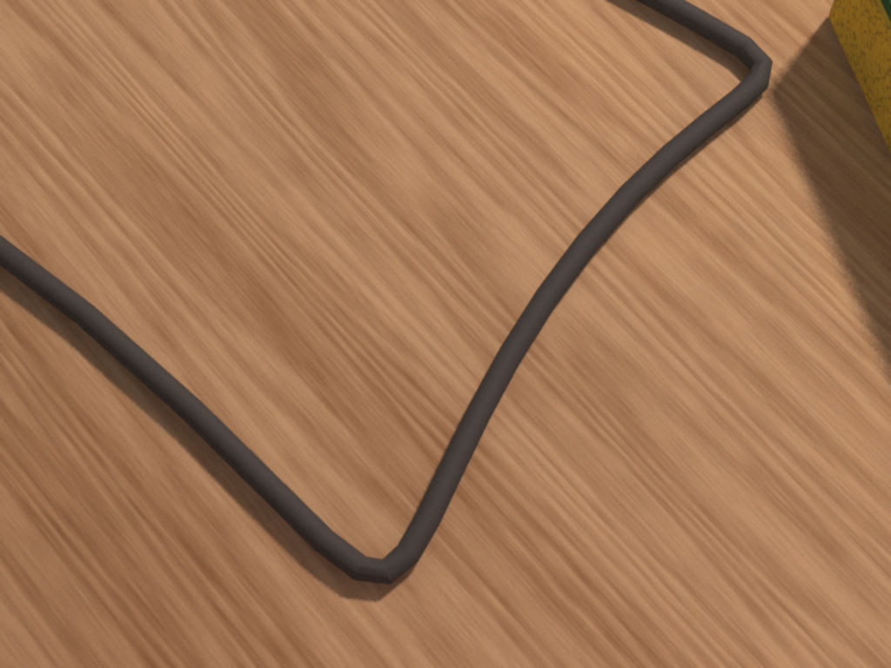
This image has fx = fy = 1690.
Let me know whether the surface at (146, 374) is farther from the camera than 70 cm.
(A) No (B) Yes
A
How far is the surface at (21, 277) from me, looking through this camera?
(A) 42.0 cm (B) 67.4 cm (C) 108.1 cm
A
how far is it the surface at (815, 447) to the surface at (21, 277)
(A) 20.0 cm (B) 34.7 cm (C) 60.5 cm (D) 105.3 cm
A
Would the surface at (432, 377) be more than 25 cm from the camera in this shot?
(A) Yes (B) No
A
How far into the scene is the surface at (757, 94), counting from the camera?
(A) 96.5 cm (B) 455.3 cm (C) 209.6 cm (D) 44.4 cm
D
Tell me how far it is between the surface at (757, 94) and the surface at (146, 374).
(A) 5.4 cm (B) 3.0 cm (C) 17.4 cm (D) 9.7 cm
C
Looking at this photo, what's the depth of the surface at (197, 403)?
(A) 40.5 cm (B) 20.0 cm
A
